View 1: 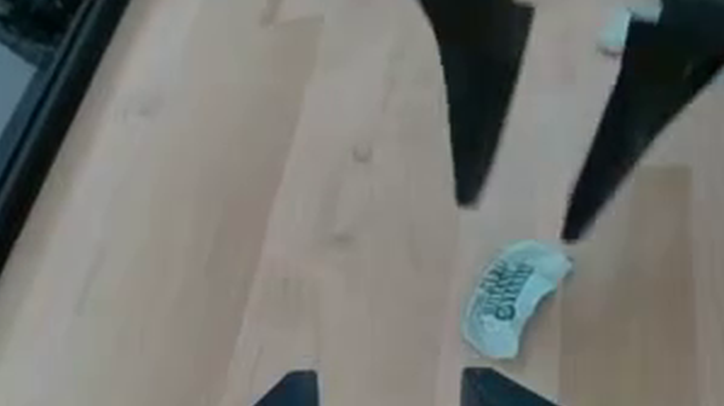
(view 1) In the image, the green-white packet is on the right.
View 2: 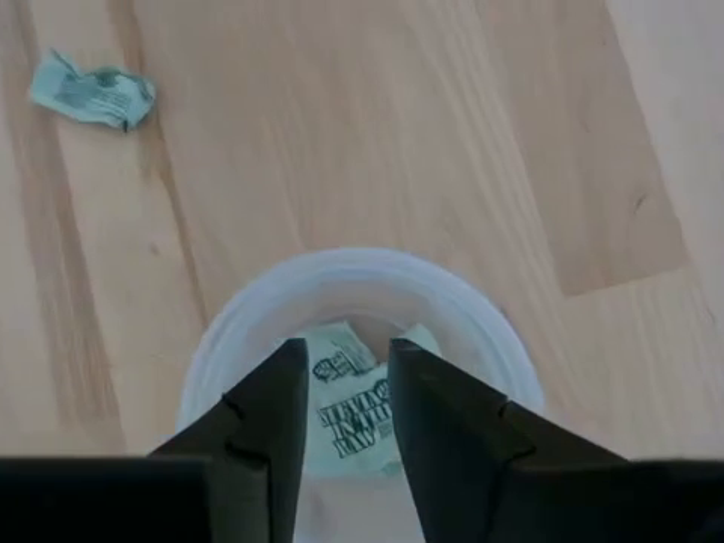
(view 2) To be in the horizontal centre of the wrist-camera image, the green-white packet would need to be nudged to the right.
